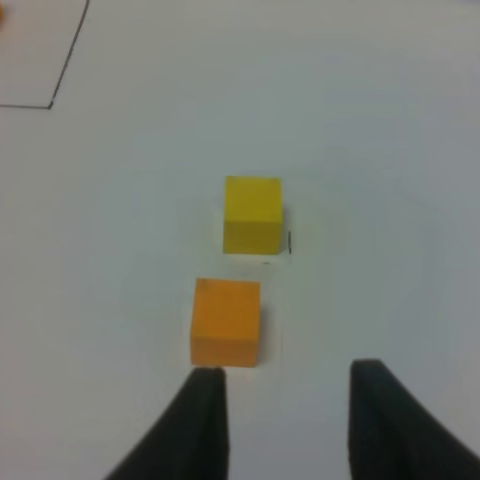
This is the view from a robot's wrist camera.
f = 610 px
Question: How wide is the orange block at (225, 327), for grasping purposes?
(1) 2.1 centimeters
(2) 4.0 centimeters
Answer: (2) 4.0 centimeters

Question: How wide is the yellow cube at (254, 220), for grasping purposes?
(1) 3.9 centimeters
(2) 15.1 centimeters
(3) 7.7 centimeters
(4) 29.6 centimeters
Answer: (1) 3.9 centimeters

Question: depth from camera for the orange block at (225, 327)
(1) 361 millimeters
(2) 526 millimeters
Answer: (1) 361 millimeters

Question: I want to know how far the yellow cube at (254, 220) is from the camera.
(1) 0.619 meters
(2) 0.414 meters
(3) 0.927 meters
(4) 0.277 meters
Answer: (2) 0.414 meters

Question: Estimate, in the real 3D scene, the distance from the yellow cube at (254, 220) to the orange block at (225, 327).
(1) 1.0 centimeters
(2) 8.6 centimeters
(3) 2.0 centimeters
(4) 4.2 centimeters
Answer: (2) 8.6 centimeters

